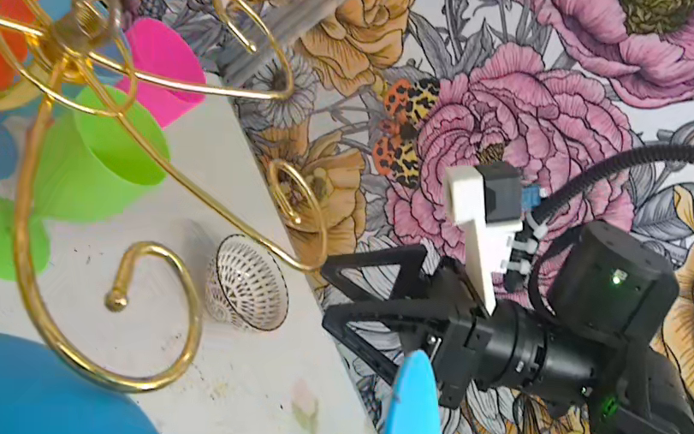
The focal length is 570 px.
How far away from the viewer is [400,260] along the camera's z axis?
1.415 feet

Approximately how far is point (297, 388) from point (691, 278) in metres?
0.525

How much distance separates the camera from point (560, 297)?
0.394 metres

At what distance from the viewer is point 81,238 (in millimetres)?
587

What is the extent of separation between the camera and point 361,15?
0.905 metres

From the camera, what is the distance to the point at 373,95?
35.54 inches

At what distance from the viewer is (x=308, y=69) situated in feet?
3.120

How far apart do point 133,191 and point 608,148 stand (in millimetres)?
598

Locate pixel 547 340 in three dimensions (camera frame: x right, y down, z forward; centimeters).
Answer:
(14.1, 8.1, 39.5)

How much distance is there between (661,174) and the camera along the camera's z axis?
72.7 cm

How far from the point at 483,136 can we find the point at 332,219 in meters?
0.275

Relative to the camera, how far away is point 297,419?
0.718m

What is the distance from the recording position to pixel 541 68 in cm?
78.7

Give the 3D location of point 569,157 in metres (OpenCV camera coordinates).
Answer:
(0.304, -0.075, 0.776)

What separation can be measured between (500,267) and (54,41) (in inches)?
11.46

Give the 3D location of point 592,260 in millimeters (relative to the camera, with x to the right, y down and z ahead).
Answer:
(166, 28, 382)

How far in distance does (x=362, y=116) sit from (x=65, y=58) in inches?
28.17

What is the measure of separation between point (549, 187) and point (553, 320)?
42.4 cm
